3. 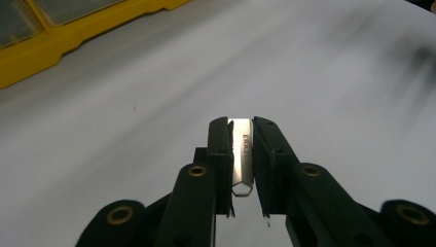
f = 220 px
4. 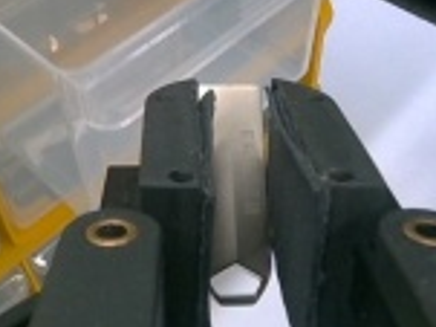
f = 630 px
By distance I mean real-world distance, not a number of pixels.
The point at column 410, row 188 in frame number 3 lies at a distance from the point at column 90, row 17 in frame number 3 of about 34.1cm.
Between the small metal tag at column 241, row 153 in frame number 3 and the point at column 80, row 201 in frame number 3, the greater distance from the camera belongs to the point at column 80, row 201 in frame number 3.
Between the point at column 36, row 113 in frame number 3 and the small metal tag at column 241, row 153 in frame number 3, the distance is 19.5cm.
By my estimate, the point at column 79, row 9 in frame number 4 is 23.2cm from the camera.
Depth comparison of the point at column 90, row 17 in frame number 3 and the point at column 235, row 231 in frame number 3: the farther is the point at column 90, row 17 in frame number 3.
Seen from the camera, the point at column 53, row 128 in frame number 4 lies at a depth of 18.0cm.
